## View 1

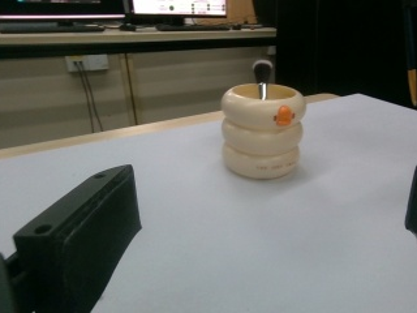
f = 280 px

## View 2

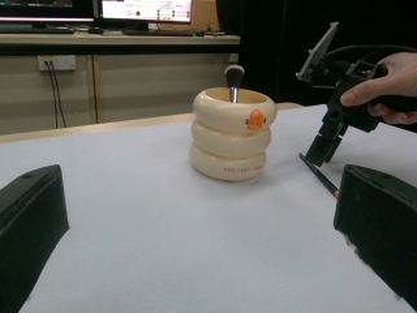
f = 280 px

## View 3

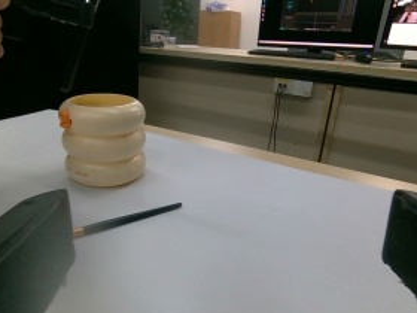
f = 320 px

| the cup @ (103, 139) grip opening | 9.5 centimeters |
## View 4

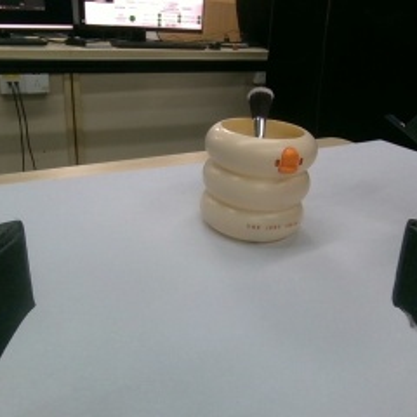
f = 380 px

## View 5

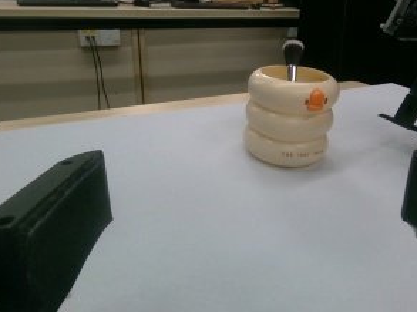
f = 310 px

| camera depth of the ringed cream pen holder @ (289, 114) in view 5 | 32.2 centimeters |
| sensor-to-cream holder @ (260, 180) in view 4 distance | 32.2 centimeters |
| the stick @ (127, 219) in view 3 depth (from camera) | 33.2 centimeters |
